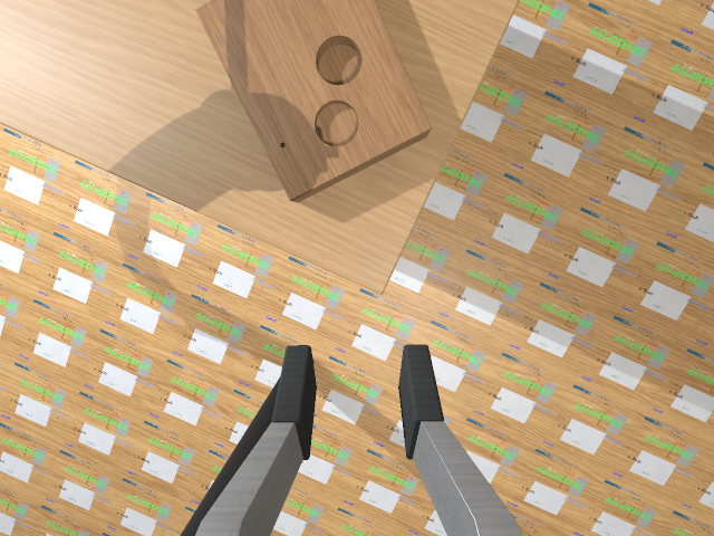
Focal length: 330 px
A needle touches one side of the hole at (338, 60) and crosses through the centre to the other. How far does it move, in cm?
4 cm

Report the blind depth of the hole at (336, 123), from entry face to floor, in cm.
1 cm

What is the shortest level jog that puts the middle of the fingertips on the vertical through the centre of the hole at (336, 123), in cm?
15 cm

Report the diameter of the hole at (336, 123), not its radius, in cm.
4 cm

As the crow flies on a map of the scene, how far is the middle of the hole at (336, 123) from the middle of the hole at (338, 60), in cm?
6 cm

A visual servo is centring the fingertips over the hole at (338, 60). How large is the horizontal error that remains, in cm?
21 cm

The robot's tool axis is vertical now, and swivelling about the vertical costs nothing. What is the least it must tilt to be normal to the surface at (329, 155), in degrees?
0°

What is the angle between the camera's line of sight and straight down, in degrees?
8°

